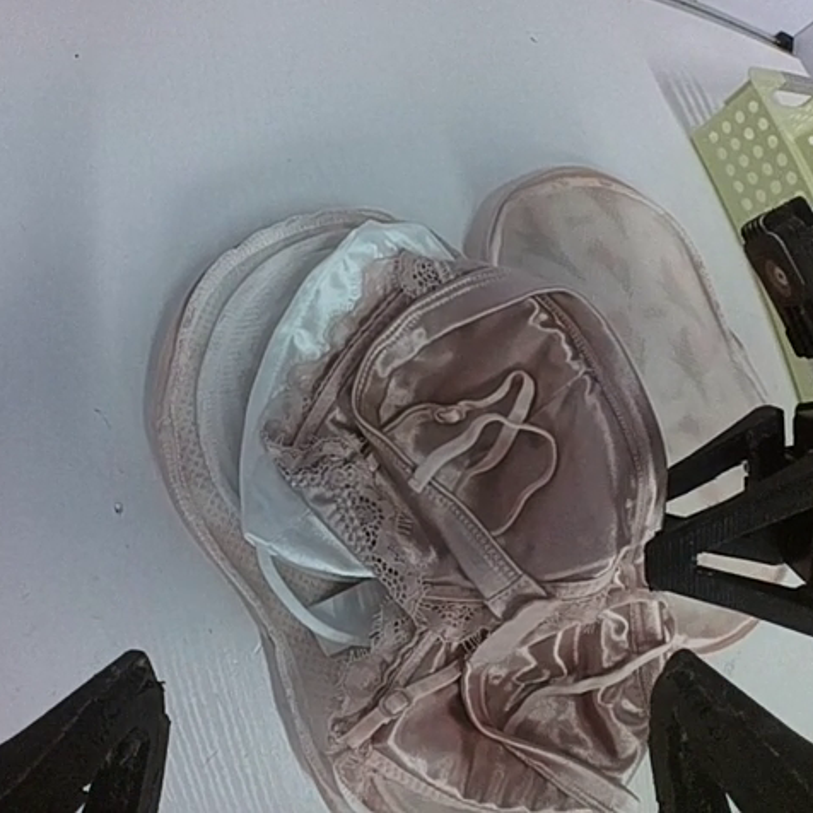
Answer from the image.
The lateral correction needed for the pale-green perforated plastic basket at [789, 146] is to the right.
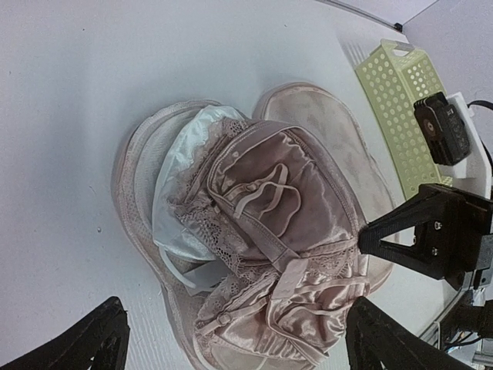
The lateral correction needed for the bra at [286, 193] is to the right.
